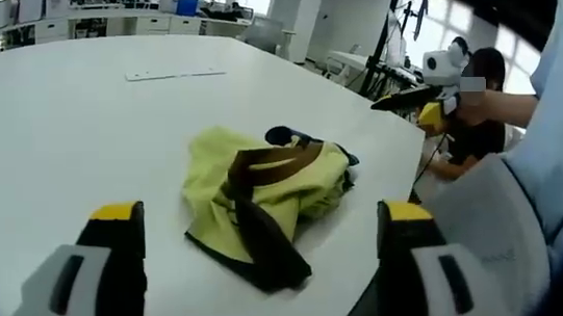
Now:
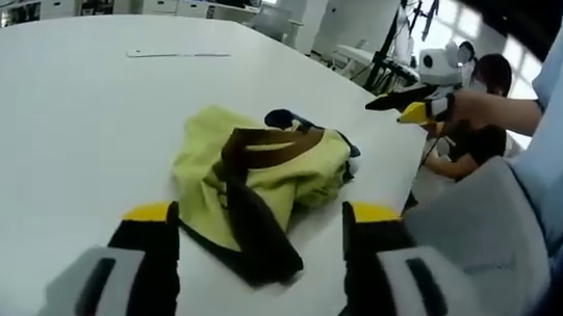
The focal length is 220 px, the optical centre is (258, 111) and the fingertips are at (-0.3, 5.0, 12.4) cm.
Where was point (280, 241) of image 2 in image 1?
[288, 251]
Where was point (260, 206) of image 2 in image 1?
[267, 221]
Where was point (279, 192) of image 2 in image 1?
[284, 206]
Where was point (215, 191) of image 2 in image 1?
[225, 209]
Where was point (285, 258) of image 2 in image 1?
[294, 266]
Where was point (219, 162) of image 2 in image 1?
[226, 182]
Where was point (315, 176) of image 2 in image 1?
[317, 188]
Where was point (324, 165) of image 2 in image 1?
[324, 178]
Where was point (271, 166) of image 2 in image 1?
[275, 183]
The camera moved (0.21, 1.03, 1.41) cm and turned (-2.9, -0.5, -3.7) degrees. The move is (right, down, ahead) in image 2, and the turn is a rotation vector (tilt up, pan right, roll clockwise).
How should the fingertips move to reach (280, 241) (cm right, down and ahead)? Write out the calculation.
In image 1: (288, 251)
Lens distortion: too large to triangulate
Depth ≈ 14.9 cm
Right of the camera ≈ 1.7 cm
Down from the camera ≈ 10.2 cm
Offset = (right, down, depth) - fingertips = (1.7, 10.2, 14.9) - (-0.3, 5.0, 12.4) = (2.0, 5.2, 2.5) cm
Between the fingers? no
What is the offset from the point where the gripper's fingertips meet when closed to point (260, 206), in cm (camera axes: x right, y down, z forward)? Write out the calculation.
In image 1: (267, 221)
Lens distortion: small
With the camera's turn undone = (267, 221) rotated by (2.9, 0.5, 3.7) degrees = (262, 208)
Parallax in x = 262 - 260 = 2 px, too small to triangulate
Depth ≈ 16.5 cm
Right of the camera ≈ 0.2 cm
Down from the camera ≈ 7.7 cm
Offset = (right, down, depth) - fingertips = (0.2, 7.7, 16.5) - (-0.3, 5.0, 12.4) = (0.5, 2.7, 4.1) cm
Between the fingers? no
